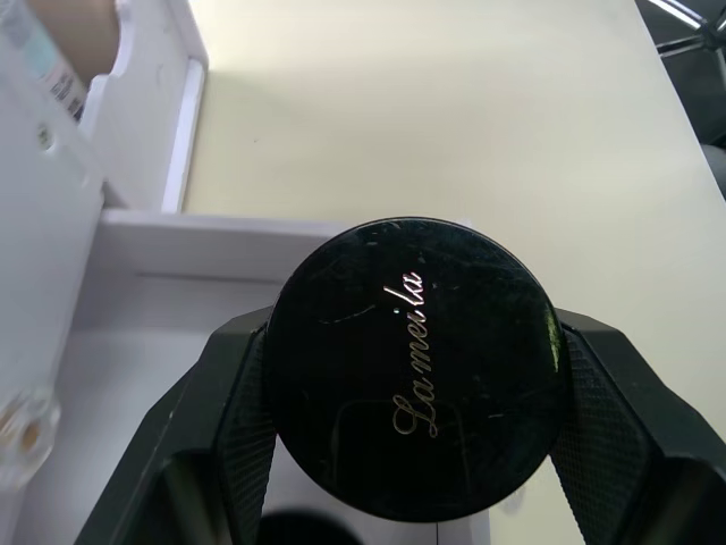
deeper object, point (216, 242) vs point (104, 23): point (104, 23)
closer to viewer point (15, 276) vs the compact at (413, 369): compact at (413, 369)
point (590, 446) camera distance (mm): 67
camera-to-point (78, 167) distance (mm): 114
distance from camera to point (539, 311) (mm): 74
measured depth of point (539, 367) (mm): 72
